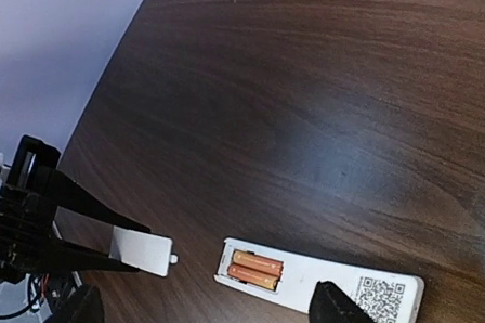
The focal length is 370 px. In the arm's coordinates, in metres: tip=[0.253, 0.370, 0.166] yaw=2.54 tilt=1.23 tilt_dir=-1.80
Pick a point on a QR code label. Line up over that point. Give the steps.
QR code label: at (380, 297)
Spot straight below the gripper: (378, 309)
Offset right in the image ~ 0.003 m
Offset up in the image ~ 0.007 m
Image right, in the arm's axes = (cos(yaw), sin(yaw)) = (cos(2.54), sin(2.54)) = (-0.824, 0.566)
Image up, in the arm's axes = (-sin(yaw), cos(yaw)) = (-0.566, -0.824)
Move = offset right * image right + offset up * image up = 0.003 * (-0.824, 0.566) + 0.007 * (-0.566, -0.824) = (-0.006, -0.004) m
New position = tip + move = (0.253, 0.370) + (-0.006, -0.004) = (0.247, 0.366) m
Length of the move = sqrt((-0.006)**2 + (-0.004)**2) = 0.007 m
Lined up to begin with (within 0.02 m)? 0.007 < 0.02, so yes
